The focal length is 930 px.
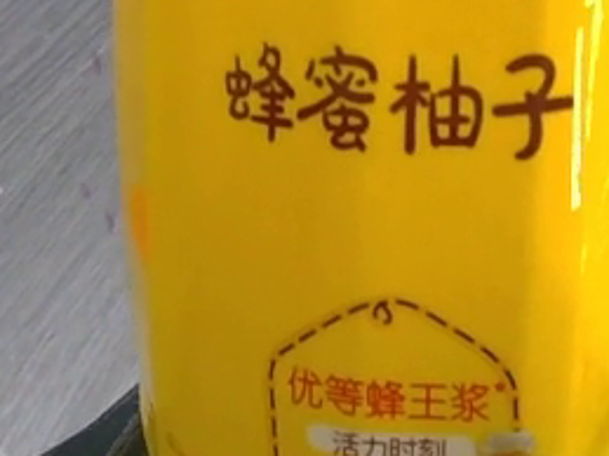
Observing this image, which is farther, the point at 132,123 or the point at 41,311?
the point at 41,311

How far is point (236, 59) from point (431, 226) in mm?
21

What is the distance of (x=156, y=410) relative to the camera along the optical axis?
0.310 ft

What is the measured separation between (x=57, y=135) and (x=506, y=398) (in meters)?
0.314

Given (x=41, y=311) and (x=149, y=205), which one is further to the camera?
(x=41, y=311)

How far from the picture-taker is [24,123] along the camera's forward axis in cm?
36.0

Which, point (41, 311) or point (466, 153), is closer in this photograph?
point (466, 153)

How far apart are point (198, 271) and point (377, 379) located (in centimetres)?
1.9

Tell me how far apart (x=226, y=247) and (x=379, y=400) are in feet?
0.062

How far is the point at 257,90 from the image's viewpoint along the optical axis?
0.248ft

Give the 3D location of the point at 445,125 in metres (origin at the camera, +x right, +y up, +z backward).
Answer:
(0.011, 0.008, -0.072)

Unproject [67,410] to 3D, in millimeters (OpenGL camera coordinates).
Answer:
(-80, -62, -321)

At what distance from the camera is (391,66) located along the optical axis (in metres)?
0.072

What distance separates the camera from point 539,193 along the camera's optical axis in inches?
2.88

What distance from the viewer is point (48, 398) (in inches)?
12.57

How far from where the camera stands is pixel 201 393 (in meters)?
0.088

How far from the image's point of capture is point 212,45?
7.6 cm

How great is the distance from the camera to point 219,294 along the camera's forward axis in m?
0.083

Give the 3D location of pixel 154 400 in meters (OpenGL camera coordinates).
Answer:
(-0.015, -0.017, -0.094)
